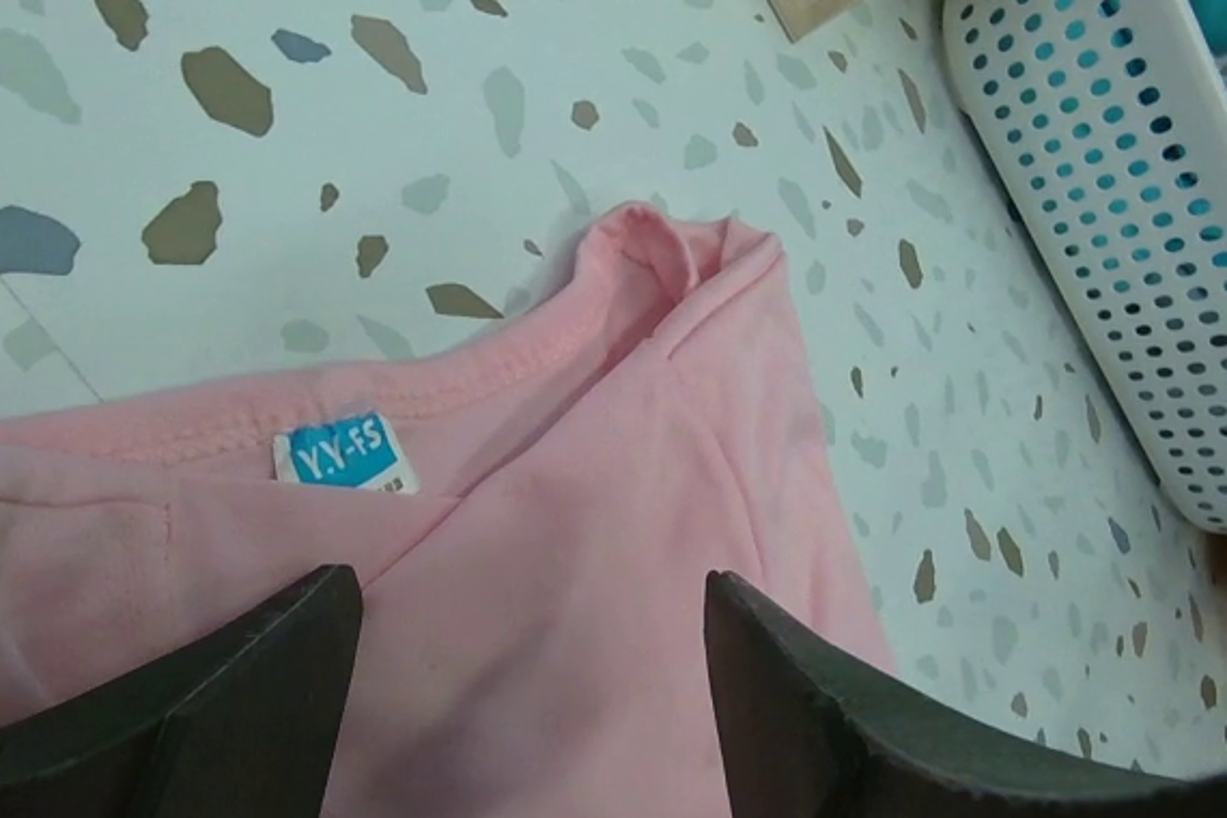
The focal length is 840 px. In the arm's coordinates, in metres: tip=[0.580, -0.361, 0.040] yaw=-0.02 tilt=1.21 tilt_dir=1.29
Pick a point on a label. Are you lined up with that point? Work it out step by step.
Label: pixel (351, 450)
Going straight down, the gripper lands at: (473, 595)
Gap right in the image ≈ -0.026 m
Gap up in the image ≈ 0.025 m
Image right, in the arm's axes = (cos(yaw), sin(yaw)) = (cos(-0.02), sin(-0.02)) = (1.000, -0.020)
Image up, in the arm's axes = (-sin(yaw), cos(yaw)) = (0.020, 1.000)
Move = gap right * image right + gap up * image up = -0.026 * (1.000, -0.020) + 0.025 * (0.020, 1.000) = (-0.025, 0.026) m
New position = tip + move = (0.580, -0.361) + (-0.025, 0.026) = (0.555, -0.335) m
Distance to move = sqrt((-0.025)^2 + 0.026^2) = 0.036 m
Lined up (within 0.02 m)? 0.036 >= 0.02, so no
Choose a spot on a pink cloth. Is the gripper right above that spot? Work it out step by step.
Pink cloth: pixel (614, 448)
Going straight down, the gripper lands at: (473, 595)
Gap right in the image ≈ 0.032 m
Gap up in the image ≈ 0.034 m
Image right, in the arm's axes = (cos(yaw), sin(yaw)) = (cos(-0.02), sin(-0.02)) = (1.000, -0.020)
Image up, in the arm's axes = (-sin(yaw), cos(yaw)) = (0.020, 1.000)
Move = gap right * image right + gap up * image up = 0.032 * (1.000, -0.020) + 0.034 * (0.020, 1.000) = (0.033, 0.033) m
New position = tip + move = (0.580, -0.361) + (0.033, 0.033) = (0.613, -0.328) m
Distance to move = sqrt(0.033^2 + 0.033^2) = 0.047 m
Lined up (within 0.02 m)? 0.047 >= 0.02, so no
